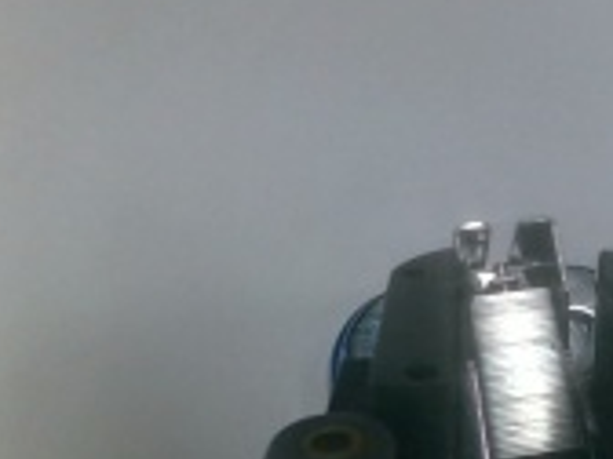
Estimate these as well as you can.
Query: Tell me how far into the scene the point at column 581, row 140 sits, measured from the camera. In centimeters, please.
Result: ~16.3 cm.
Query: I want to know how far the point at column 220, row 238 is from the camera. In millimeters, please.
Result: ~164 mm.
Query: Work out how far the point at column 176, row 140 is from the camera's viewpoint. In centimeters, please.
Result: ~17.8 cm.
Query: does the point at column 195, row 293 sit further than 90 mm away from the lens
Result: Yes.
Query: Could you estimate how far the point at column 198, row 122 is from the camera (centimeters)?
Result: ~17.9 cm.
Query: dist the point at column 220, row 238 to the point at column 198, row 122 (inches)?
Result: ~1.2 in.
